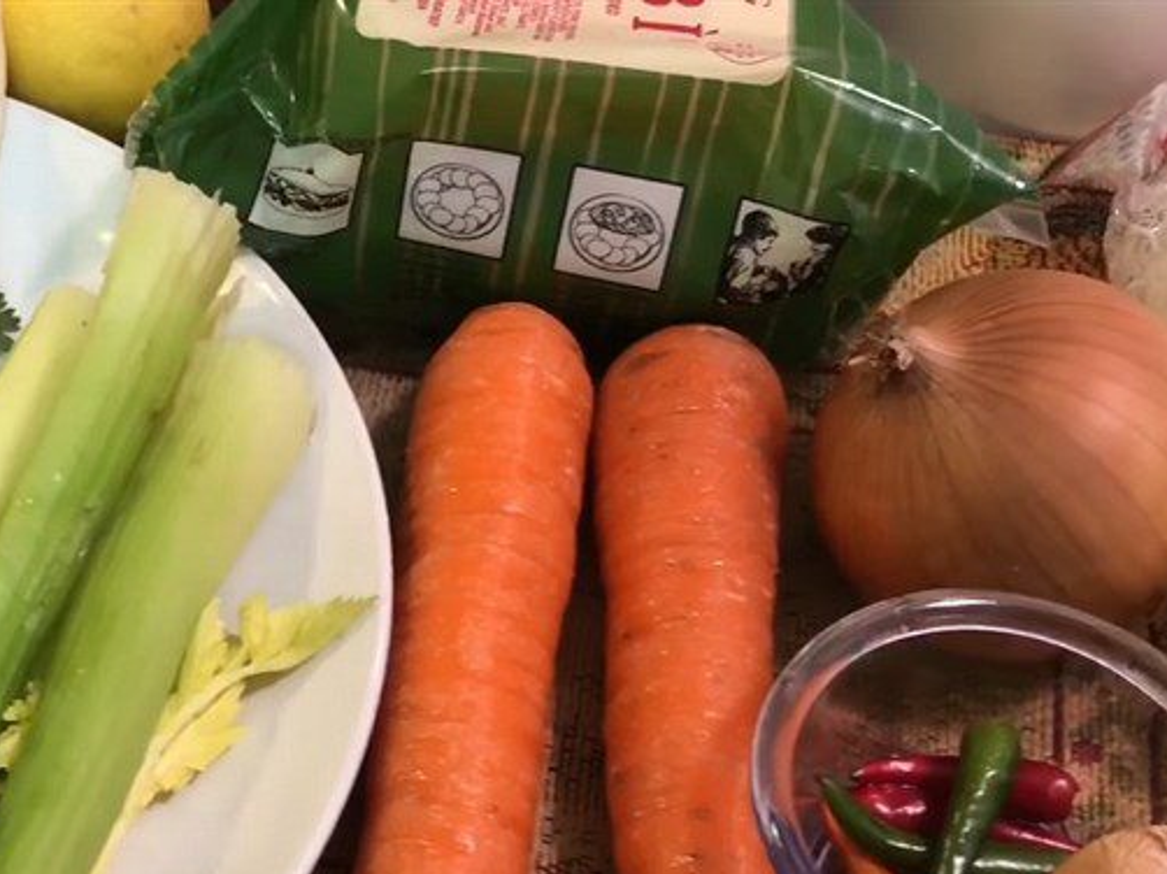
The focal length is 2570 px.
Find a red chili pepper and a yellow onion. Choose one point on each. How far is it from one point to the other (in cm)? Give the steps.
Red chili pepper: pixel (1021, 800), depth ≈ 48.3 cm
Yellow onion: pixel (1019, 447), depth ≈ 48.0 cm
Difference in the image plane ≈ 6.6 cm
Depth difference = 48.3 - 48.0 = 0.3 cm
Straight-line distance = sqrt(difference in the image plane^2 + depth difference^2) = sqrt(6.6^2 + 0.3^2) = 6.6 cm
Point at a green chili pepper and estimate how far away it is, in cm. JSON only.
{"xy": [917, 854], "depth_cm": 46.8}
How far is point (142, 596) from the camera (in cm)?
45.6
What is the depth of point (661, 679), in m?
0.50
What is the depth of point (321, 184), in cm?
52.1
